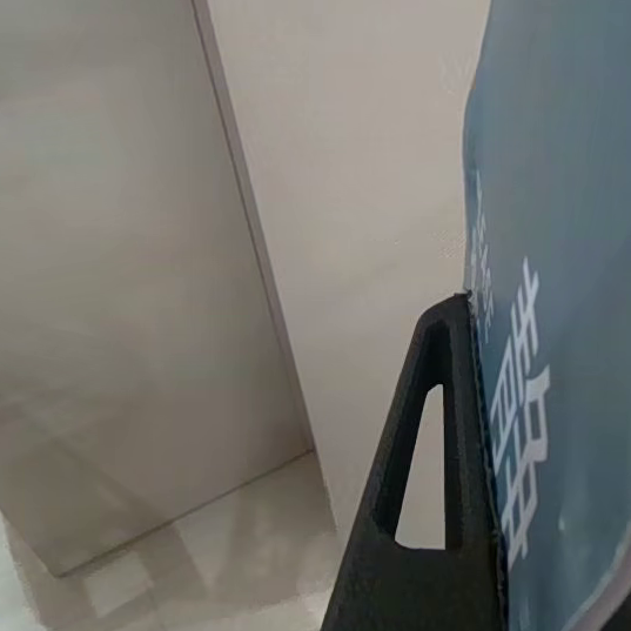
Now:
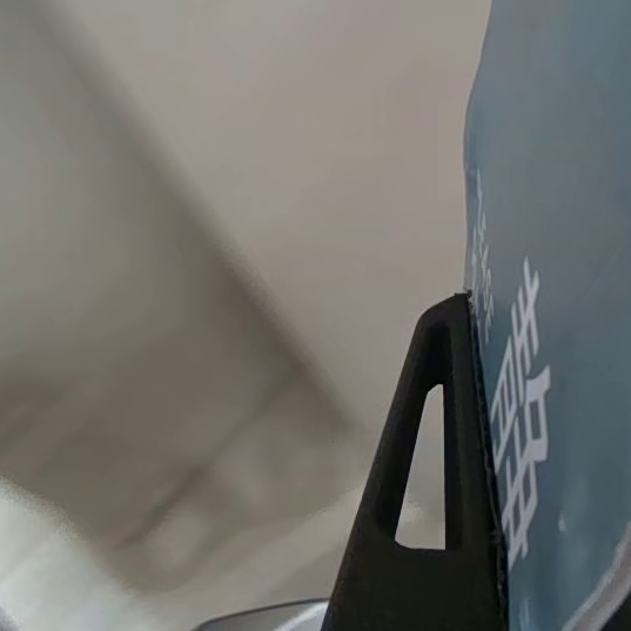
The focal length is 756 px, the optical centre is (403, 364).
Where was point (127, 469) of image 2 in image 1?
[92, 497]
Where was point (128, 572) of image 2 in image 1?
[52, 606]
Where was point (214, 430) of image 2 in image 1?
[191, 489]
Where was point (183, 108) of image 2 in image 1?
[282, 125]
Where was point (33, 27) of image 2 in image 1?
[168, 57]
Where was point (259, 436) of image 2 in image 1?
[232, 509]
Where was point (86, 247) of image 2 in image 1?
[138, 266]
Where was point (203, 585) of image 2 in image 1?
out of view
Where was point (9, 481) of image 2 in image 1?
out of view
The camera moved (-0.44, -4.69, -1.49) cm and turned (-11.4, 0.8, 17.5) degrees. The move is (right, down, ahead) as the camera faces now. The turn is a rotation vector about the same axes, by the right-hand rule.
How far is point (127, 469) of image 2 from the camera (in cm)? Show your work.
In image 1: (92, 497)
Lens distortion: small
Corrected for the turn = (92, 497) rotated by (11.4, -0.8, -17.5) degrees = (119, 435)
Parallax in y = 435 - 469 = -34 px
Pixels from centre = 435 - 364 = 71 px
Depth = (focal length × move down - pixels from centre × move ahead) / parallax = (756 × (-4.69) - 71 × (-1.49)) / (-34) = (-3545.64 - (-105.79)) / (-34) = -3439.85 / (-34) = 101.2 cm
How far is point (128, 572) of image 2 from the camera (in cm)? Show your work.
In image 1: (52, 606)
Lens distortion: small
Corrected for the turn = (52, 606) rotated by (11.4, -0.8, -17.5) degrees = (121, 541)
Parallax in y = 541 - 572 = -31 px
Pixels from centre = 541 - 364 = 177 px
Depth = (focal length × move down - pixels from centre × move ahead) / parallax = (756 × (-4.69) - 177 × (-1.49)) / (-31) = (-3545.64 - (-263.73)) / (-31) = -3281.91 / (-31) = 105.9 cm
